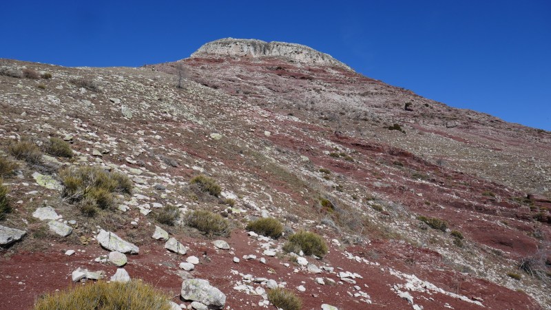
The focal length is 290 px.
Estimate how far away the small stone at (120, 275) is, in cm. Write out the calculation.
Opposite edges: (110, 278), (130, 278)
Real size ≈ 35.6 cm
Apparent size = 130 − 110 = 20 px
Distance from the camera = focal length × real size / apparent size = 290 × 35.6 / 20 = 516.2 cm
